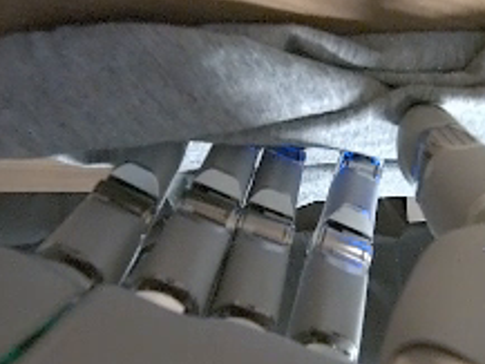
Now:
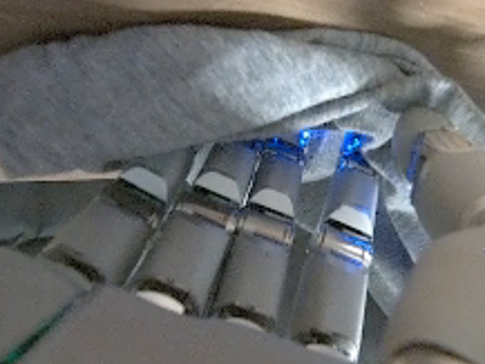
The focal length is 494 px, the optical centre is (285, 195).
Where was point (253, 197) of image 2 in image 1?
moved
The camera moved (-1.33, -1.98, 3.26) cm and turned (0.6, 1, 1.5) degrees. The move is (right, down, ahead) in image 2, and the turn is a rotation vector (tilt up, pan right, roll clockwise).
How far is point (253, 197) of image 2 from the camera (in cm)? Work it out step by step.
Match in image 1: it moved, so can't triangulate
Depth by eye ≈ 11.7 cm
